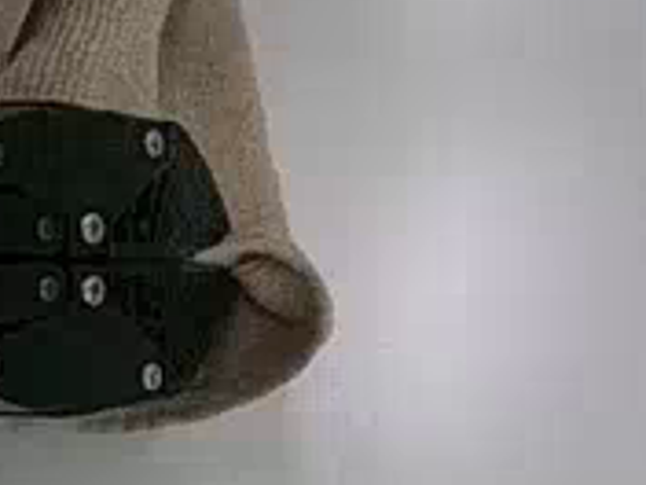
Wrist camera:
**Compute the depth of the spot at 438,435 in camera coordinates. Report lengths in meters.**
Looks like 0.28 meters.

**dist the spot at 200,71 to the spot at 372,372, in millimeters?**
That's roughly 111 millimeters.

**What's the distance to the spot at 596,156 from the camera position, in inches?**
I'd estimate 16 inches.

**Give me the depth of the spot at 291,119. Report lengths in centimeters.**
Depth: 30 centimeters.

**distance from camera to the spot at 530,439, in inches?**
Approximately 12 inches.

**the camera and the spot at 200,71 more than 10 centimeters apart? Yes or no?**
Yes

